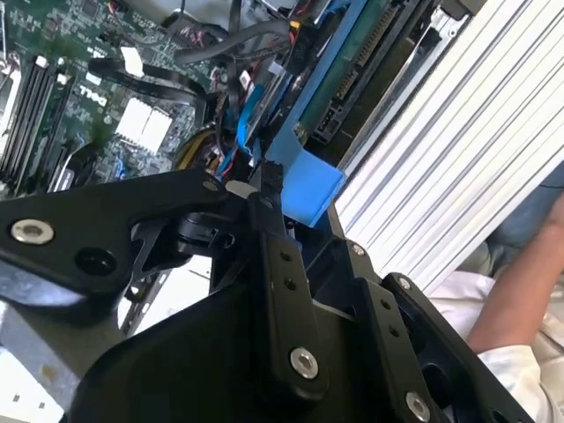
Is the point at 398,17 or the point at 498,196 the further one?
the point at 498,196

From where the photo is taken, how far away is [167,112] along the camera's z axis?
1.161ft

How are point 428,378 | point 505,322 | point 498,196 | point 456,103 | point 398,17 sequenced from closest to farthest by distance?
point 428,378
point 398,17
point 456,103
point 498,196
point 505,322

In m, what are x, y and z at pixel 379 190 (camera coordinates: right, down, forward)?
(0.123, -0.026, 0.440)

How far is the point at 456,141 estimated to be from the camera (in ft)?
1.371

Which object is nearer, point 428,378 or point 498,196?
point 428,378

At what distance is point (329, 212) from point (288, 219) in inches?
0.64

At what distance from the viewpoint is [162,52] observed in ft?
1.091

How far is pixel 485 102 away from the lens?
39.9 centimetres

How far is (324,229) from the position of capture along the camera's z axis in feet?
0.435

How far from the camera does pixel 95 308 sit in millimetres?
64

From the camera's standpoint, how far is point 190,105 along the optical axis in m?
0.186

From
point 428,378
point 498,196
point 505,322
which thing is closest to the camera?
point 428,378

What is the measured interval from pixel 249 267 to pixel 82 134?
34.8 cm

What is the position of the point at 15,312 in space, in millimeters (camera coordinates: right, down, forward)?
(-47, 18, 61)

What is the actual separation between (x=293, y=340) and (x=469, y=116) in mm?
424

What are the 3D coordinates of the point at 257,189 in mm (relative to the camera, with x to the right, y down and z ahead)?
(-9, -8, 128)

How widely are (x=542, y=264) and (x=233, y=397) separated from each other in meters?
0.671

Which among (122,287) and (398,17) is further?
(398,17)

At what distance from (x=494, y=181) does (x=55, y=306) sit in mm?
499

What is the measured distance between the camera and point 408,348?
0.082 meters

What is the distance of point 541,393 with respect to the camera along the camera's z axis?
1.716ft

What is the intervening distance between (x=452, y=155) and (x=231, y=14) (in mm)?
311
